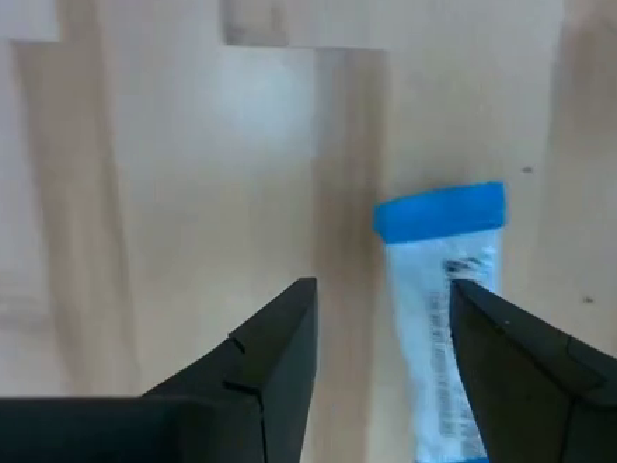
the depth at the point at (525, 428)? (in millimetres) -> 69 millimetres
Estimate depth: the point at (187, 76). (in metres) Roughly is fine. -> 0.13 metres
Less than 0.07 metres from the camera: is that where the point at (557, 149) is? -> no
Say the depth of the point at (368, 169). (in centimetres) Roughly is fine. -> 12 centimetres
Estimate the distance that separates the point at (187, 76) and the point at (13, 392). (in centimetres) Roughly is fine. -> 11 centimetres
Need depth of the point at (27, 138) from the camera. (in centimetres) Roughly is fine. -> 13 centimetres
